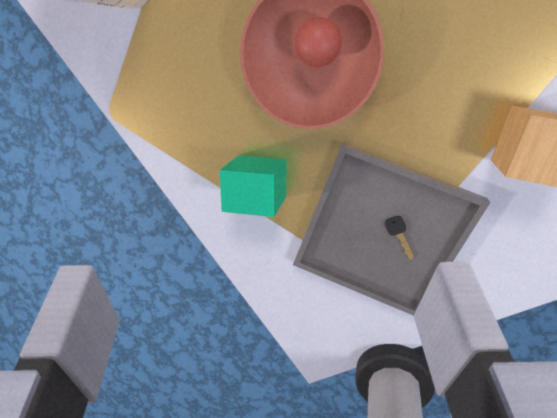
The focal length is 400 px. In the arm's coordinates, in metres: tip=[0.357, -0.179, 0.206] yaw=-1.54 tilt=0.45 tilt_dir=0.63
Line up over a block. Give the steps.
Block: pixel (253, 186)
Going straight down, the gripper lands at: (350, 113)
Error right in the image ≈ -0.081 m
Error up in the image ≈ -0.062 m
Image right, in the arm's axes = (cos(yaw), sin(yaw)) = (cos(-1.54), sin(-1.54)) = (0.031, -1.000)
Image up, in the arm's axes = (-sin(yaw), cos(yaw)) = (1.000, 0.031)
Move = error right × image right + error up × image up = -0.081 × (0.031, -1.000) + (-0.062) × (1.000, 0.031) = (-0.065, 0.079) m
Target = tip + move = (0.357, -0.179) + (-0.065, 0.079) = (0.292, -0.100) m
Distance to move = √((-0.065)² + 0.079²) = 0.102 m
Lined up already (within 0.02 m)? 0.102 ≥ 0.02, so no
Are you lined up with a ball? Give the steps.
Ball: pixel (318, 42)
Going straight down, the gripper lands at: (350, 113)
Error right in the image ≈ -0.026 m
Error up in the image ≈ 0.063 m
Image right, in the arm's axes = (cos(yaw), sin(yaw)) = (cos(-1.54), sin(-1.54)) = (0.031, -1.000)
Image up, in the arm's axes = (-sin(yaw), cos(yaw)) = (1.000, 0.031)
Move = error right × image right + error up × image up = -0.026 × (0.031, -1.000) + 0.063 × (1.000, 0.031) = (0.062, 0.028) m
Target = tip + move = (0.357, -0.179) + (0.062, 0.028) = (0.419, -0.151) m
Distance to move = √(0.062² + 0.028²) = 0.068 m
Lined up (within 0.02 m)? 0.068 ≥ 0.02, so no
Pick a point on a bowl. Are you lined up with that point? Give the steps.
Bowl: pixel (299, 82)
Going straight down, the gripper lands at: (350, 113)
Error right in the image ≈ -0.048 m
Error up in the image ≈ 0.027 m
Image right, in the arm's axes = (cos(yaw), sin(yaw)) = (cos(-1.54), sin(-1.54)) = (0.031, -1.000)
Image up, in the arm's axes = (-sin(yaw), cos(yaw)) = (1.000, 0.031)
Move = error right × image right + error up × image up = -0.048 × (0.031, -1.000) + 0.027 × (1.000, 0.031) = (0.026, 0.049) m
Target = tip + move = (0.357, -0.179) + (0.026, 0.049) = (0.383, -0.130) m
Distance to move = √(0.026² + 0.049²) = 0.055 m
Lined up (within 0.02 m)? 0.055 ≥ 0.02, so no
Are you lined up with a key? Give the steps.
Key: pixel (398, 231)
Going straight down, the gripper lands at: (350, 113)
Error right in the image ≈ 0.058 m
Error up in the image ≈ -0.115 m
Image right, in the arm's axes = (cos(yaw), sin(yaw)) = (cos(-1.54), sin(-1.54)) = (0.031, -1.000)
Image up, in the arm's axes = (-sin(yaw), cos(yaw)) = (1.000, 0.031)
Move = error right × image right + error up × image up = 0.058 × (0.031, -1.000) + (-0.115) × (1.000, 0.031) = (-0.113, -0.062) m
Target = tip + move = (0.357, -0.179) + (-0.113, -0.062) = (0.244, -0.241) m
Distance to move = √((-0.113)² + (-0.062)²) = 0.129 m
Lined up (within 0.02 m)? 0.129 ≥ 0.02, so no
